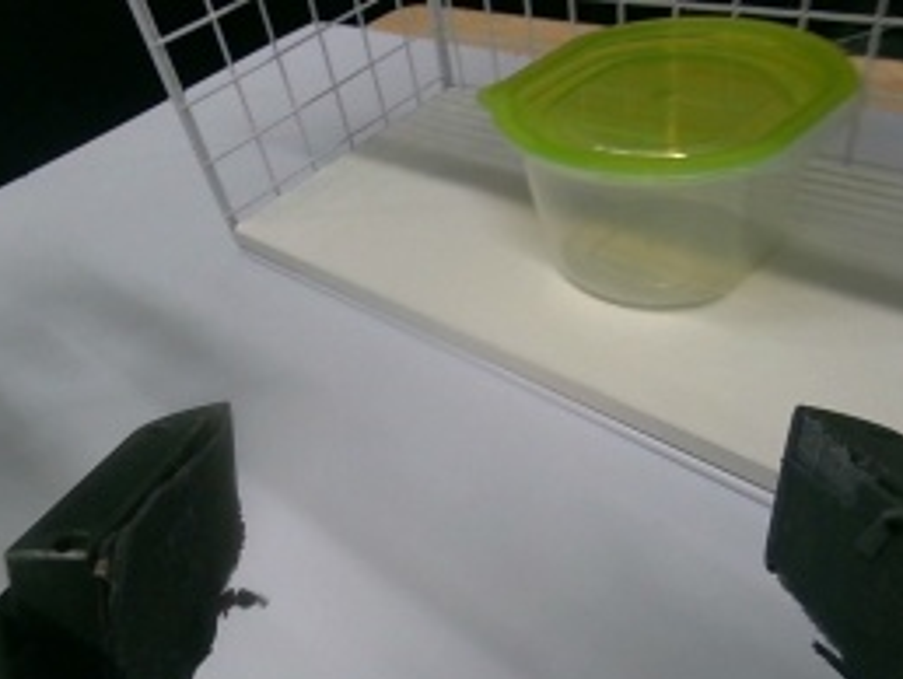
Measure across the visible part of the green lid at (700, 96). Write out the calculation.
Actual size ≈ 11.0 cm
Edge pixels: (481, 96), (852, 96)
Size in the image = 852 - 481 = 371 px
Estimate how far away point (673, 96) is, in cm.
26.0
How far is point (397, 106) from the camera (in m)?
0.403
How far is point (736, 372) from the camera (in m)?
0.232
